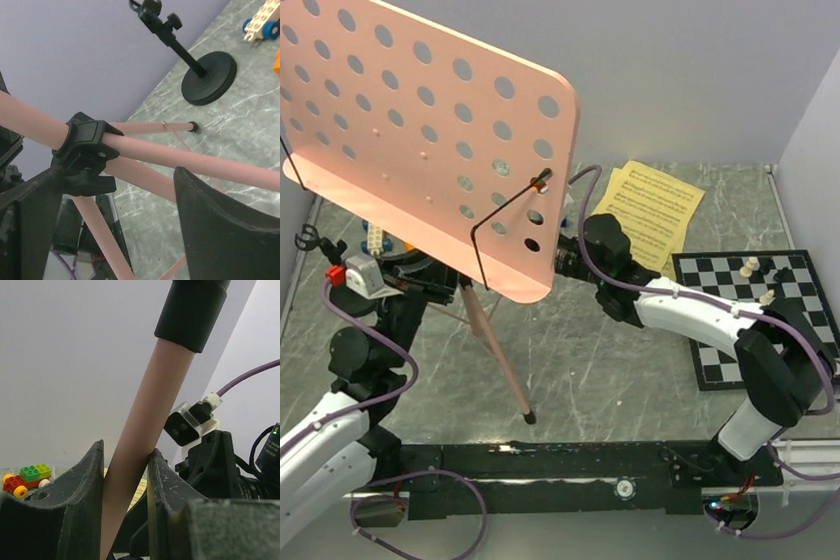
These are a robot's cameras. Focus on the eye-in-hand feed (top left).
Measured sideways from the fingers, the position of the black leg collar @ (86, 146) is 2.0 cm to the left.
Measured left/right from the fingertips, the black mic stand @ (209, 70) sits 15.7 cm to the right.
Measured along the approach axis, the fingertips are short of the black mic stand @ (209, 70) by 32.6 cm.
